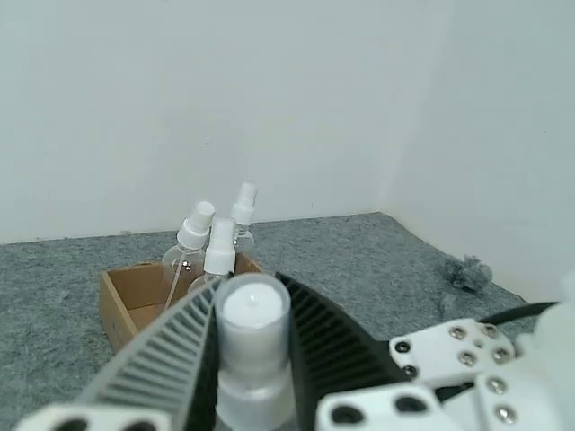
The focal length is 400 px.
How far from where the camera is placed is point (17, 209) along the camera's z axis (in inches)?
20.89

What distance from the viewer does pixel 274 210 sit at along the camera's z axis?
767mm

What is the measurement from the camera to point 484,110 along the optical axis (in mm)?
718

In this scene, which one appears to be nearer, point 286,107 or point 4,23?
point 4,23

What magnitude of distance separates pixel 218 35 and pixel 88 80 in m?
0.176

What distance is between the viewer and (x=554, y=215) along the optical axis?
64.7 cm

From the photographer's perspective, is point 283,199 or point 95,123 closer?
point 95,123

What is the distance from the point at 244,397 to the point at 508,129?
716 millimetres

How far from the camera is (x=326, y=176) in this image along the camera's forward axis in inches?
31.26

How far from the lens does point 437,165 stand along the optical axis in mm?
806

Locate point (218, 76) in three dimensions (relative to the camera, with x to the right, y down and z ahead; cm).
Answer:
(-9.6, -20.1, 57.7)

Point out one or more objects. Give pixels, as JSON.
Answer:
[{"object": "box", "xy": [112, 305]}]

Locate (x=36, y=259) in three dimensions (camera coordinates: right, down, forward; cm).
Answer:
(-31.8, 5.2, 51.7)

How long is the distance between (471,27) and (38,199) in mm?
744

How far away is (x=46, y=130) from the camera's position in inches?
19.71

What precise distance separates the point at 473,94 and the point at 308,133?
30.4 centimetres

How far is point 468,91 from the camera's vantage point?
0.737m
